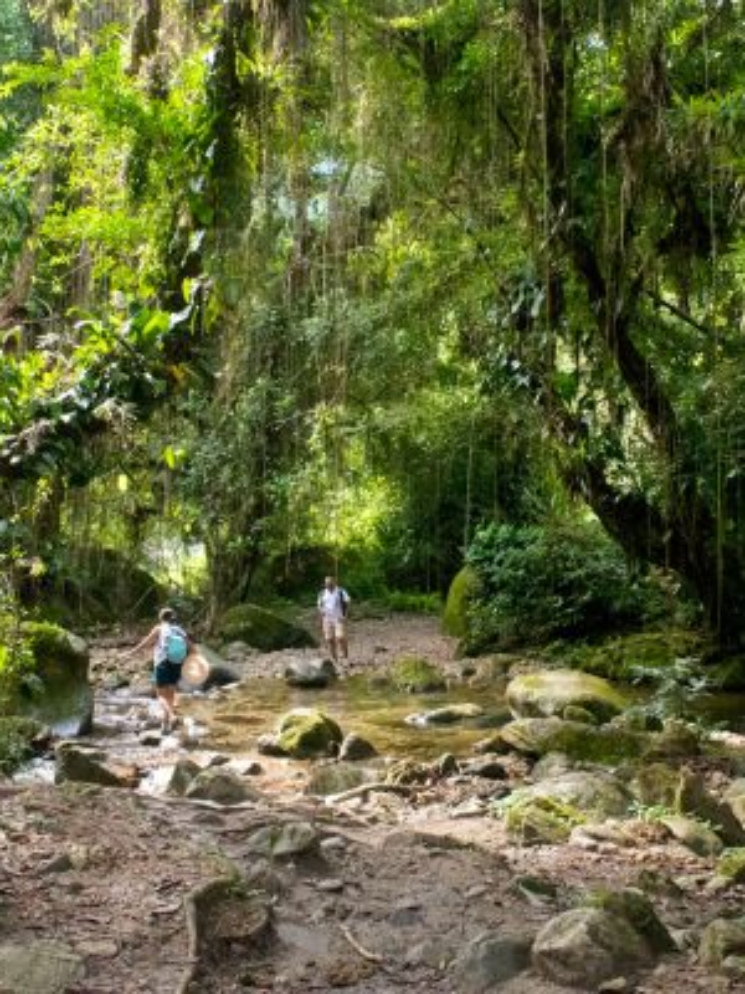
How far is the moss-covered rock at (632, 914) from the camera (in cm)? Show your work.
Opposite edges: (594, 890), (676, 949)
Real span: about 36.7 cm
Span in the image = sqrt((676 - 594)^2 + (949 - 890)^2) = 101 px
Focal length: about 1200 px
Depth = focal length * real span / span in the image = 1200 * 36.7 / 101 = 436.0 cm
